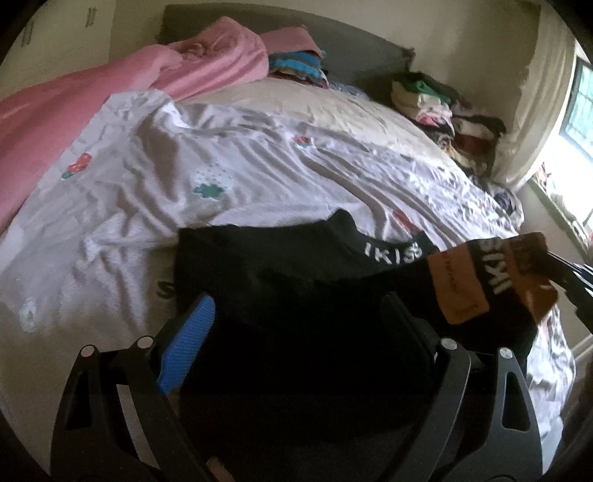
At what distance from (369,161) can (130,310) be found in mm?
488

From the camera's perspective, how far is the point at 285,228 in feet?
0.744

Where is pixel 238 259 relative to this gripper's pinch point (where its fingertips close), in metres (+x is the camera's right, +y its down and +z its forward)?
(-0.046, -0.016, 0.049)

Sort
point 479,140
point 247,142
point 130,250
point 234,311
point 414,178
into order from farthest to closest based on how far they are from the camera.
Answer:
point 479,140
point 414,178
point 247,142
point 130,250
point 234,311

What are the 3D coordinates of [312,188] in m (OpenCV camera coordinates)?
(0.024, -0.070, 0.327)

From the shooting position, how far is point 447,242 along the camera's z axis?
0.333 m

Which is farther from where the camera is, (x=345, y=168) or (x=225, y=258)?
(x=345, y=168)

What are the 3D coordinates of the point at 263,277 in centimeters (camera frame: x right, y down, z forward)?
(-2.6, 3.3, 17.9)

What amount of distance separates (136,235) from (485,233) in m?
0.679

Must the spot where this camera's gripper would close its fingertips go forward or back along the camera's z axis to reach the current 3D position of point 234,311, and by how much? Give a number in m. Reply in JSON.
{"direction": "forward", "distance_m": 0.022}

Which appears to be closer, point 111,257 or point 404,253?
point 111,257

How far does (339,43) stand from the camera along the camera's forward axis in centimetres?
129.1

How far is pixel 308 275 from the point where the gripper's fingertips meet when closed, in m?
0.066

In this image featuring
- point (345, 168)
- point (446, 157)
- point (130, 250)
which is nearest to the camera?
point (130, 250)

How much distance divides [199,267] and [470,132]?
1.956m

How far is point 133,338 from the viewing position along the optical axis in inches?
5.11

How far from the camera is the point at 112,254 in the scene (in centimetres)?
16.3

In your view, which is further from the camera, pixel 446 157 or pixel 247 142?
pixel 446 157

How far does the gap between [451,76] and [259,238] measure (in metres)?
2.703

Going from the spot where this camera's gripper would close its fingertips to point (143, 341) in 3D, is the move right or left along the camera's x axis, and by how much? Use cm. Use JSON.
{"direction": "left", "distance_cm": 5.8}

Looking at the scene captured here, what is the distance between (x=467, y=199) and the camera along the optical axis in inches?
20.50

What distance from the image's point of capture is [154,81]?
47.4cm

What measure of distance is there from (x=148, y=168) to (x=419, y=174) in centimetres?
58.7

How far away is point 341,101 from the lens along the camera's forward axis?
105.7 cm

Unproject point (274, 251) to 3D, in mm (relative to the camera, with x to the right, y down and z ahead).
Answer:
(-20, 13, 202)

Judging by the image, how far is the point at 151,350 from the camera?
62mm

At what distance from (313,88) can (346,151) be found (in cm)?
97.8
